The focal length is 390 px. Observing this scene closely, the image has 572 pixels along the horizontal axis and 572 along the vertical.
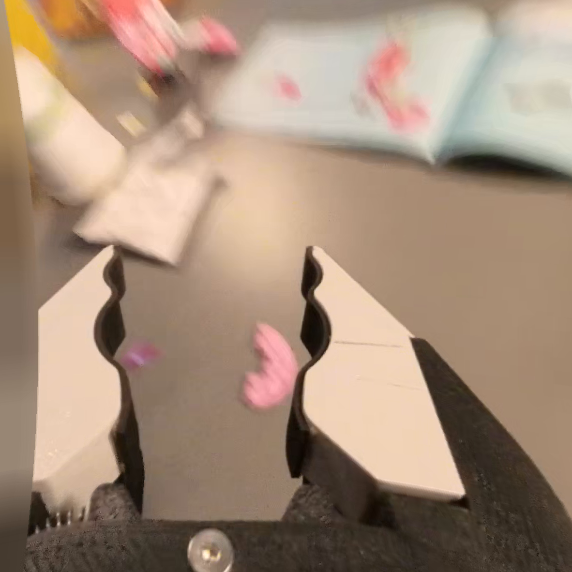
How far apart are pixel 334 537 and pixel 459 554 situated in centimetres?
1.8

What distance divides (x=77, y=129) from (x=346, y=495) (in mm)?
369

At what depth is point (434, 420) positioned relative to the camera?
78 millimetres

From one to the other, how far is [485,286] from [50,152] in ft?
1.148

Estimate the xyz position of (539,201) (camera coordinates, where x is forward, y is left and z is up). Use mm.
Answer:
(258, -141, 49)

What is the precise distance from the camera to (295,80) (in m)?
0.355

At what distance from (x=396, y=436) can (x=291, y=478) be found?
6.11 inches

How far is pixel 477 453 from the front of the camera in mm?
74

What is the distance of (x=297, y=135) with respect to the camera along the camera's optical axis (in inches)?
12.71

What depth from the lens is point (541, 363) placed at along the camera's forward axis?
21.8cm

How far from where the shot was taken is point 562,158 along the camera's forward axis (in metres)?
0.252

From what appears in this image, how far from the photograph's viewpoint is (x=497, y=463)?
0.073 meters

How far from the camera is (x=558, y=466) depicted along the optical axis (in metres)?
0.197

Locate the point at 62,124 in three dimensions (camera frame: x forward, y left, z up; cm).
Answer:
(30.9, 19.7, 14.3)

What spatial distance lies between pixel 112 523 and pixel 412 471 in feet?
0.156

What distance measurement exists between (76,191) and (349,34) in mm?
290

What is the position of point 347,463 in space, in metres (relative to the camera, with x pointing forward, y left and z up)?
(0.068, -0.009, -0.029)

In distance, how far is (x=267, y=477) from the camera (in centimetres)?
21.3
